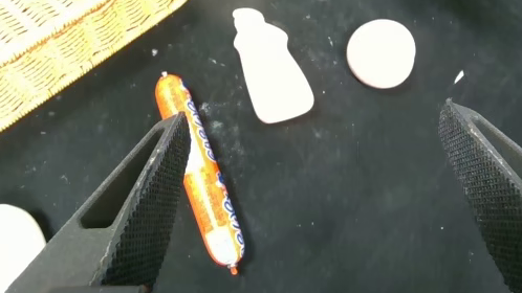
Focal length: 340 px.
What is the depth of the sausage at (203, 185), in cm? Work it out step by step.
Real span ≈ 17.5 cm
Endpoints: (164, 73), (235, 274)
Apparent span = √((235 - 164)² + (274 - 73)²) = 213 px
Distance from the camera = focal length · real span / apparent span = 340 · 17.5 / 213 = 27.9 cm
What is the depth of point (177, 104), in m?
0.281
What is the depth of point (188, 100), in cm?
28.5
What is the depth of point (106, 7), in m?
0.272
